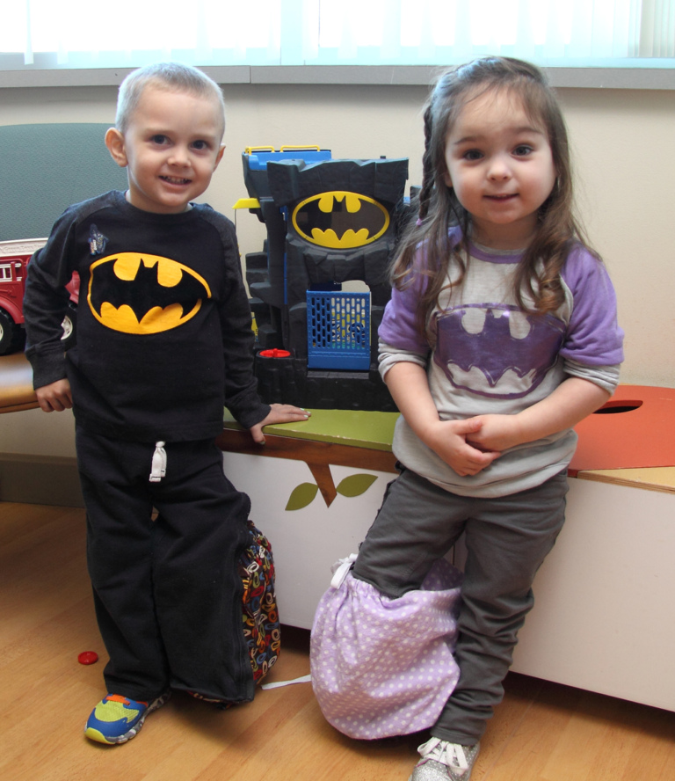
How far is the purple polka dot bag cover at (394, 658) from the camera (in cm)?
93.3
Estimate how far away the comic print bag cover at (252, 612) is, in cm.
104.8
